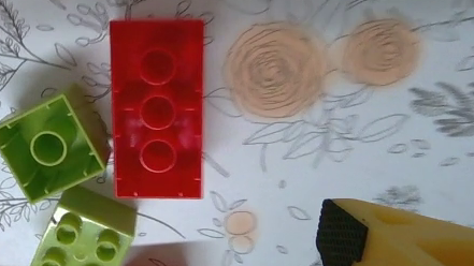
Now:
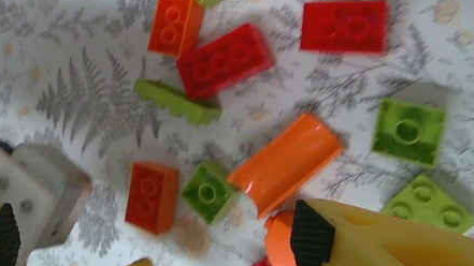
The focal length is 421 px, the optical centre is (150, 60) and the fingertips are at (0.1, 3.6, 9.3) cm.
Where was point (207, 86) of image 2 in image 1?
out of view
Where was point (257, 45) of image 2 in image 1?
out of view
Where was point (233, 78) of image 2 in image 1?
out of view
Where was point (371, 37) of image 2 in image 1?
out of view
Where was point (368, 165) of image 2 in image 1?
[6, 199]
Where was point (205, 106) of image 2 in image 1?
out of view
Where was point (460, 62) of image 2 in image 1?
[63, 24]
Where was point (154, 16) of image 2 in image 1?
out of view
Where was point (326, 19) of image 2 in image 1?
out of view
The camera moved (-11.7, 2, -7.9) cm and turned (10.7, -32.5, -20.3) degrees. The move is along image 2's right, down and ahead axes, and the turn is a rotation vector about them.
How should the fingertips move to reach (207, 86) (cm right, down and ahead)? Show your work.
Same point in image 1: out of view, so can't triangulate
Estimated depth ≈ 30.2 cm
Right of the camera = (x − centre x) × depth ÷ focal length = (207 − 150) × 30.2 ÷ 421 = 4.1 cm
Down from the camera = (y − centre y) × depth ÷ focal length = (86 − 60) × 30.2 ÷ 421 = 1.9 cm
Offset = (right, down, depth) − fingertips = (4.1, 1.9, 30.2) − (0.1, 3.6, 9.3) = (4.0, -1.7, 20.9) cm
Between the fingers? no
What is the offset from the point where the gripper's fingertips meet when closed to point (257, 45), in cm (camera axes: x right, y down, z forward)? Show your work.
Same point in image 1: out of view, so can't triangulate
Estimated depth ≈ 28.1 cm
Right of the camera = (x − centre x) × depth ÷ focal length = (257 − 150) × 28.1 ÷ 421 = 7.1 cm
Down from the camera = (y − centre y) × depth ÷ focal length = (45 − 60) × 28.1 ÷ 421 = -1.0 cm
Offset = (right, down, depth) − fingertips = (7.1, -1.0, 28.1) − (0.1, 3.6, 9.3) = (7.0, -4.6, 18.8) cm
Between the fingers? no
